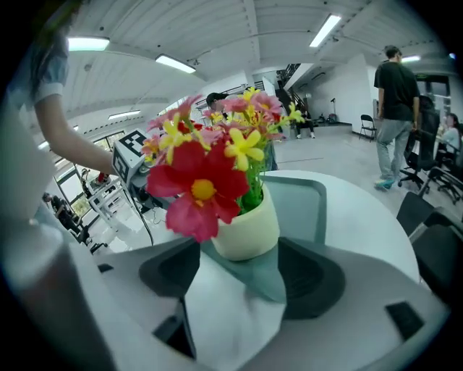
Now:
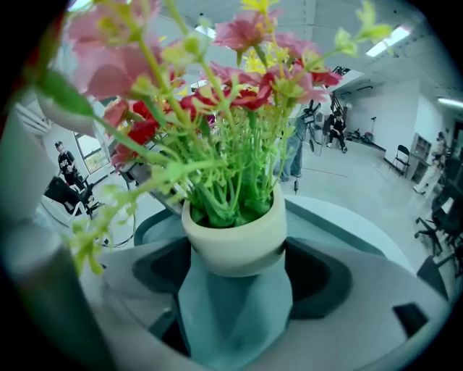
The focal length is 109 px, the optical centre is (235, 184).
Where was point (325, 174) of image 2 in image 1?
[300, 162]
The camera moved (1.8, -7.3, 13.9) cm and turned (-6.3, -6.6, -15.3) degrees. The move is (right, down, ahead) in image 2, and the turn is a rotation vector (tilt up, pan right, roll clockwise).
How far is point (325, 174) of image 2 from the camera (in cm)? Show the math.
In image 1: (300, 162)
Lens distortion: too large to triangulate
Estimated depth ≈ 151.4 cm
